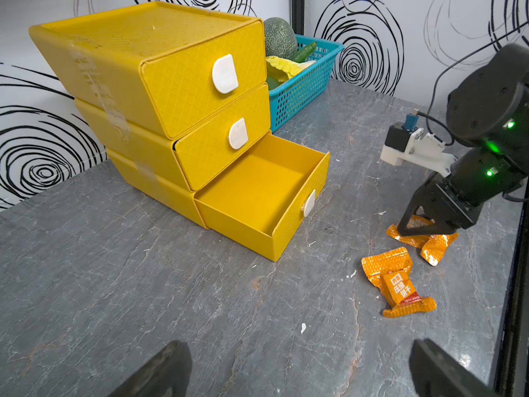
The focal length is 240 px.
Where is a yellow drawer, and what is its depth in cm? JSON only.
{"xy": [134, 58], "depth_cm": 21.8}
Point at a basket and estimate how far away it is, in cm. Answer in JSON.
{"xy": [292, 95], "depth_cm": 53.7}
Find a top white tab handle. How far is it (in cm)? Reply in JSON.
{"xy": [224, 76], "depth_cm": 28.2}
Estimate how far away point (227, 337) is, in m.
0.280
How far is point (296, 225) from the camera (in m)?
0.374
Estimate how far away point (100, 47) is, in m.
0.233
